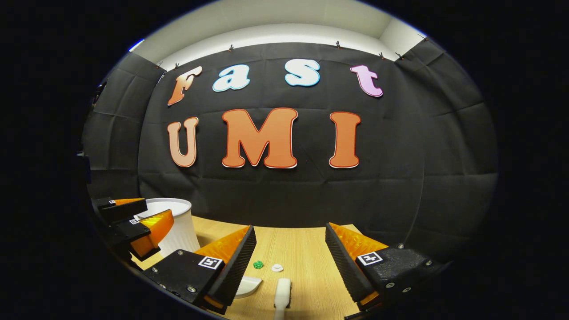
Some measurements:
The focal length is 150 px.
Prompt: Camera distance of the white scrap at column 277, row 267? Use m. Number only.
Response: 0.337

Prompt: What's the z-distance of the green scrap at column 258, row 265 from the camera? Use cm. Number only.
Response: 34.3

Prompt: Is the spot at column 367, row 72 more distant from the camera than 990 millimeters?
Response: no

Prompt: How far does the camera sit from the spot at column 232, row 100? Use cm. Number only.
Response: 53.3

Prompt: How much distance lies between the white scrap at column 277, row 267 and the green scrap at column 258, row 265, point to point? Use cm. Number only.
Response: 6.1

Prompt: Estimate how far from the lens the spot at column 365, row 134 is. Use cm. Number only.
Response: 53.5

